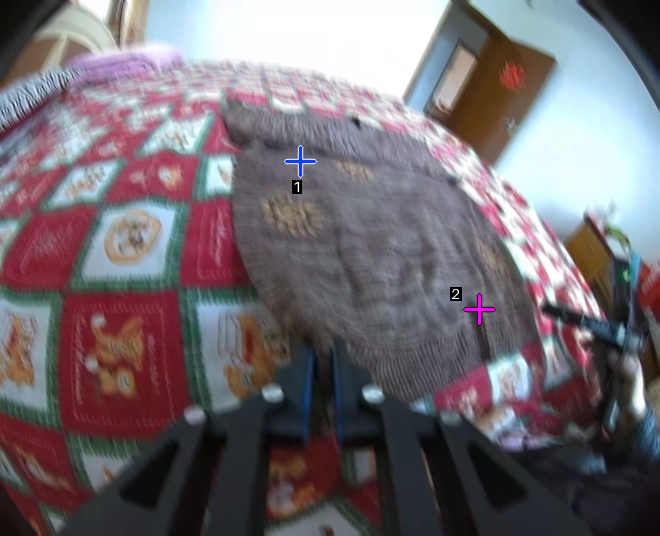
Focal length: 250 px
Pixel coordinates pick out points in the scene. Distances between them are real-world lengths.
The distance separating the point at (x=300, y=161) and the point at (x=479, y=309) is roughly 24.0 cm.
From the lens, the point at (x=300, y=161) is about 26.0 cm away.
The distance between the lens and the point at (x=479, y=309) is 19.7 cm.
